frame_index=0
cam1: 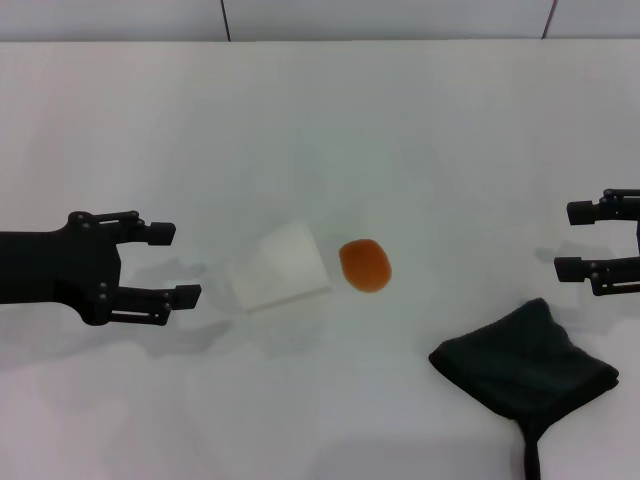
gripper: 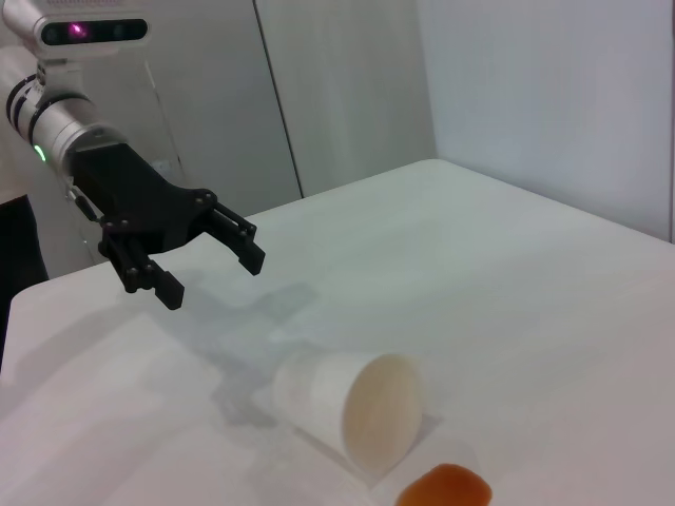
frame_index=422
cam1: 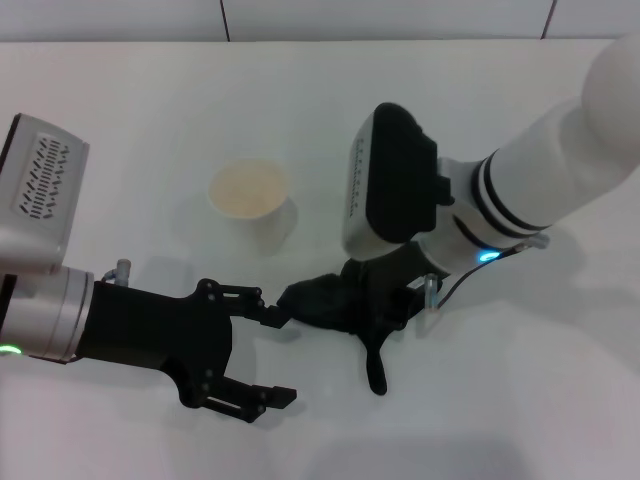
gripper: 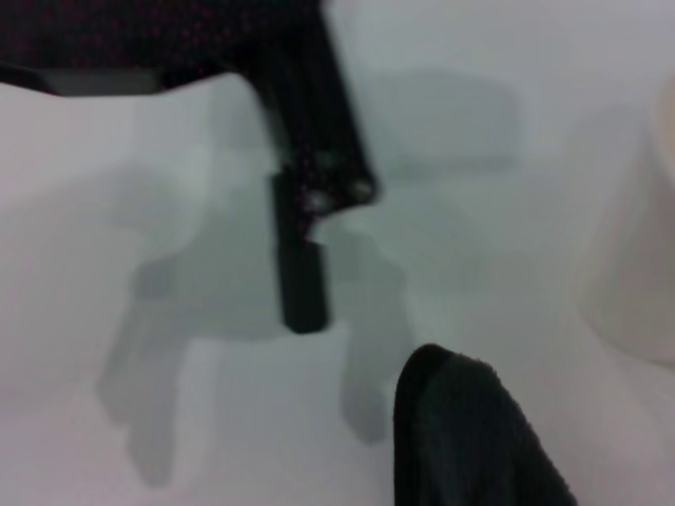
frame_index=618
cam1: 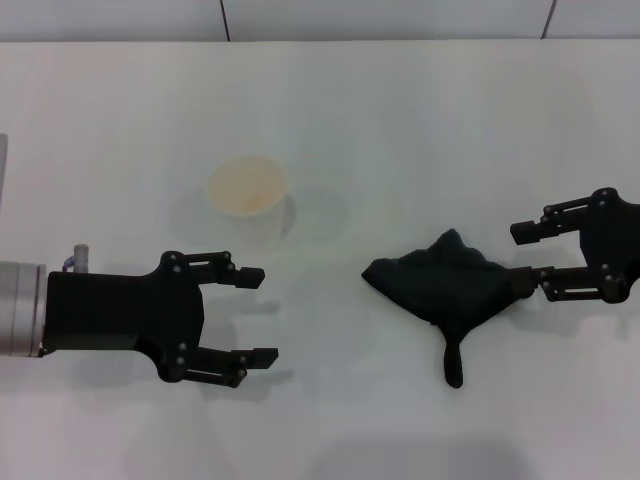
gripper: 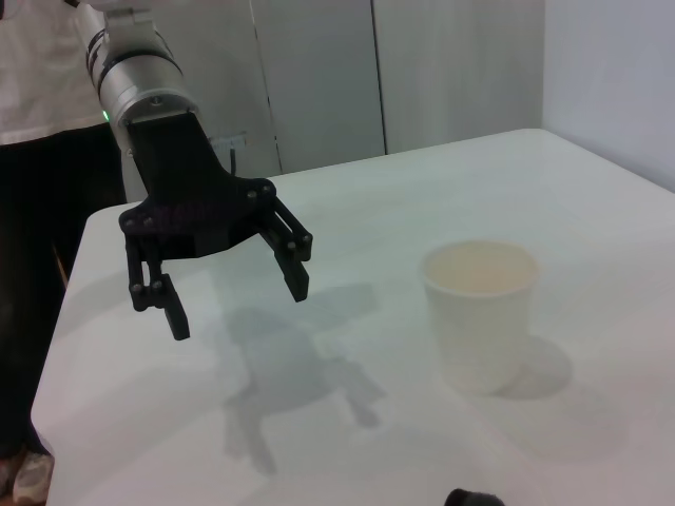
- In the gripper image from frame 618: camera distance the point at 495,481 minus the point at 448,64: -99 cm
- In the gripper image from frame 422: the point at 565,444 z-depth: 22 cm
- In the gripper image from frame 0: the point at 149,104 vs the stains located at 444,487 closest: the stains located at 444,487
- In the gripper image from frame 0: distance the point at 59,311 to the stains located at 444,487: 50 cm
